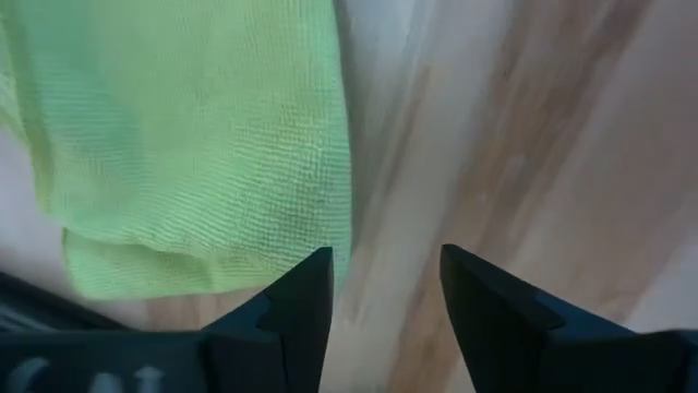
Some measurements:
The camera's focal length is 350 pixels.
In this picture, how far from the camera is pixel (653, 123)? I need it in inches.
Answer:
Approximately 4.0in
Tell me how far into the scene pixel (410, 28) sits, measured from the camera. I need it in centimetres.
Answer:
Approximately 10.9cm
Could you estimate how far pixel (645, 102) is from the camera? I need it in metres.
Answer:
Approximately 0.100m
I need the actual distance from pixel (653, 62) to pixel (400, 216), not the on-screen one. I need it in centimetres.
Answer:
Approximately 8.7cm
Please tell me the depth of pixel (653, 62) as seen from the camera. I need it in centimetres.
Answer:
Approximately 9.6cm
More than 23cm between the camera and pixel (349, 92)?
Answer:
No
